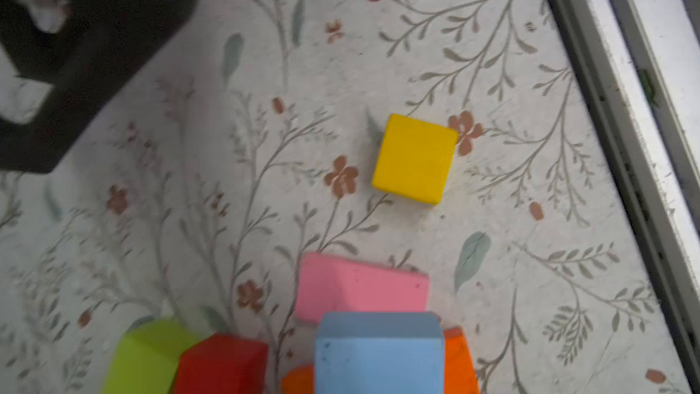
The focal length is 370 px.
With one ping from a sonar on the camera, would it pick up the echo off the yellow cube @ (418, 146) after the one off the blue block @ (381, 354)? -> yes
If a depth image from this camera shows near things brighter, would the blue block @ (381, 354) appear darker than the pink block @ (340, 285)? -> no
